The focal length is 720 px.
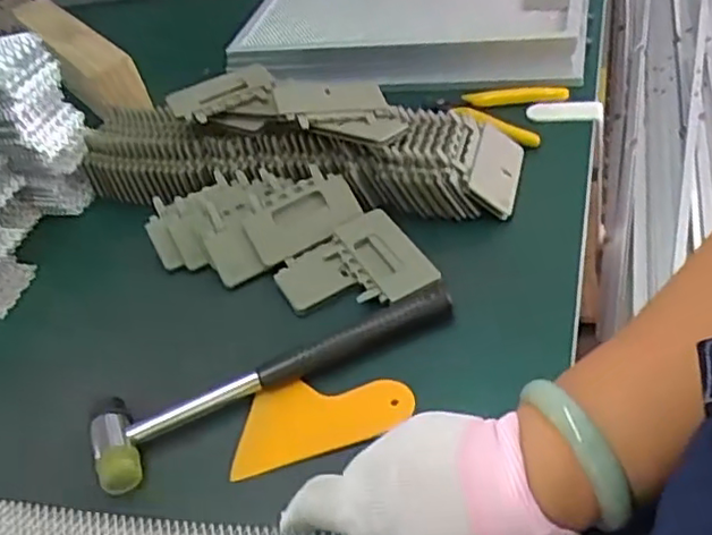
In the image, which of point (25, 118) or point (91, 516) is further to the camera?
point (25, 118)

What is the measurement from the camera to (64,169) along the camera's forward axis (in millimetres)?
615

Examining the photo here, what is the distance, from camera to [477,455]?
322mm

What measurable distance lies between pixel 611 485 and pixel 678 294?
3.81 inches

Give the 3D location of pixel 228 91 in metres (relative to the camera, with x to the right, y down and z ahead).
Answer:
(-0.105, -0.145, 0.592)

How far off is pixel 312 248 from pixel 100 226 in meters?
0.206

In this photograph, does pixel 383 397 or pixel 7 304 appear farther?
pixel 7 304

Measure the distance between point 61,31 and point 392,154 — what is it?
46.2 centimetres

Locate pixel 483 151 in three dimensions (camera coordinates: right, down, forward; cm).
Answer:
(9.7, -8.8, 54.6)

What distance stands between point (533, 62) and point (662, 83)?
289 millimetres

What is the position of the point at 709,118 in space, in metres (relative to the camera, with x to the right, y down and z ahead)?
(0.386, -0.163, 0.788)

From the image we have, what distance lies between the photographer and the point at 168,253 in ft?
1.791

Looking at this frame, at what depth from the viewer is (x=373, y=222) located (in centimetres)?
53.0

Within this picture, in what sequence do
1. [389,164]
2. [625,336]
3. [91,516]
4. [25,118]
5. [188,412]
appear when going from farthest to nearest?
1. [25,118]
2. [389,164]
3. [188,412]
4. [91,516]
5. [625,336]

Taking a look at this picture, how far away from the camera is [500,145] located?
0.559 m

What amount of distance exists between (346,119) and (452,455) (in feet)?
0.982

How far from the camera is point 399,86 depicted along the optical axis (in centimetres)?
68.5

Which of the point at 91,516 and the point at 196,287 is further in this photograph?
the point at 196,287

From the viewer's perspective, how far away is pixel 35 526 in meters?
0.390

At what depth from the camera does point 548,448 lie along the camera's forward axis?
1.033 feet

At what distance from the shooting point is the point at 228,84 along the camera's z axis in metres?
0.604

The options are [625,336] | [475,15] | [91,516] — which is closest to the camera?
[625,336]

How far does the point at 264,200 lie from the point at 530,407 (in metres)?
0.279
